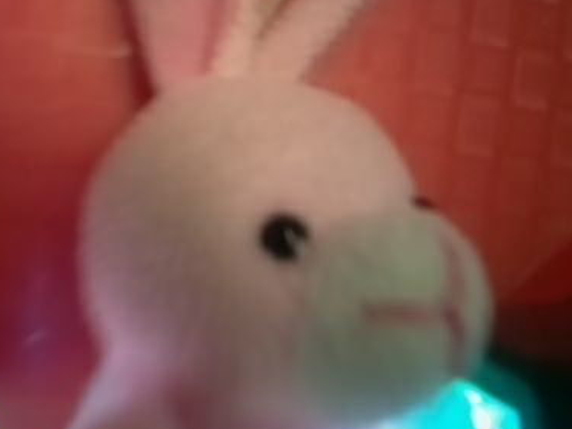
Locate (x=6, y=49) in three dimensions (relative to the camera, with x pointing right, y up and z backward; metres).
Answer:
(-0.037, 0.022, -0.062)

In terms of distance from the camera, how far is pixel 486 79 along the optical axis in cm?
8.1

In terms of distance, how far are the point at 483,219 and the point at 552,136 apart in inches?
0.69

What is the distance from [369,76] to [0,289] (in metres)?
0.061

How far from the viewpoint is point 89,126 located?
6.6 centimetres

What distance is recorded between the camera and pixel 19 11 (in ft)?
0.203

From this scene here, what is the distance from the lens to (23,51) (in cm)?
6.3

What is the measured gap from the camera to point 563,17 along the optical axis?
0.084 meters

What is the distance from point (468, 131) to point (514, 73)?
12mm

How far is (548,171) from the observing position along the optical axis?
8.6 cm

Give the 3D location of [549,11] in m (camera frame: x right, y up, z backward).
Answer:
(0.041, 0.031, -0.083)

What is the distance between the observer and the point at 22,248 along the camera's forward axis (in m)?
0.065

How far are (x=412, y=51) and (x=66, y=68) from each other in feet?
0.162

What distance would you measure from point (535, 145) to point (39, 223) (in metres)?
0.076

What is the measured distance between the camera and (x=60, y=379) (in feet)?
0.226

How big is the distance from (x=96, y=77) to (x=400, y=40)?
0.143 ft

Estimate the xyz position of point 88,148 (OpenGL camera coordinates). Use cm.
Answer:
(-2.7, 0.9, -6.7)

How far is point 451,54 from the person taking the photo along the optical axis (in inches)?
3.11
